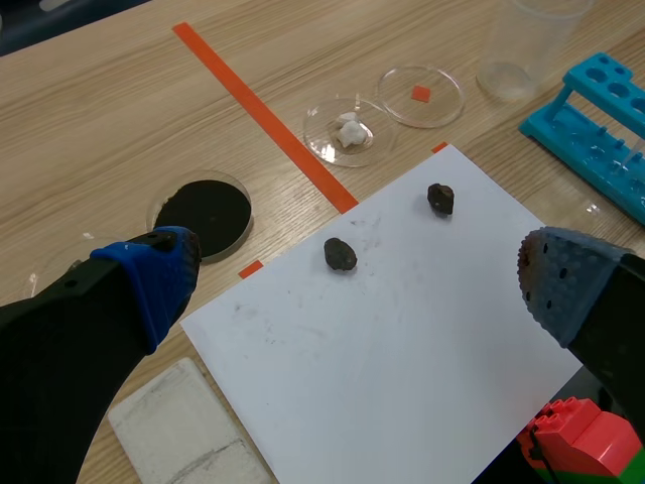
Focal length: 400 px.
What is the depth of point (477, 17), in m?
0.493
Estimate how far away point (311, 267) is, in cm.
32.5
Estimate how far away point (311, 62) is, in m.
0.446
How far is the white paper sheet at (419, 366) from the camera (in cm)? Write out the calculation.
Physical span: about 21.1 cm
Endpoints: (327, 226), (485, 466)
Span in pixels = sqrt((485 - 327)^2 + (466 - 226)^2) = 287 px
Depth = focal length * physical span / span in pixels = 400 * 21.1 / 287 = 29.4 cm
